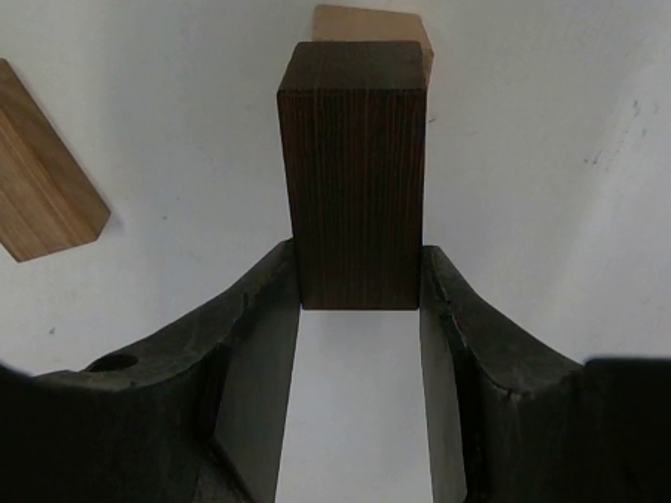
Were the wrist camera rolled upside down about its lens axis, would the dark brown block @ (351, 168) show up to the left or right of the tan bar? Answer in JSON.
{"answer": "left"}
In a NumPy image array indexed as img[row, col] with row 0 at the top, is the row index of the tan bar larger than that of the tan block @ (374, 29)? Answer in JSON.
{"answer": "yes"}
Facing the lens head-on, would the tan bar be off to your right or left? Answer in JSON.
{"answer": "right"}
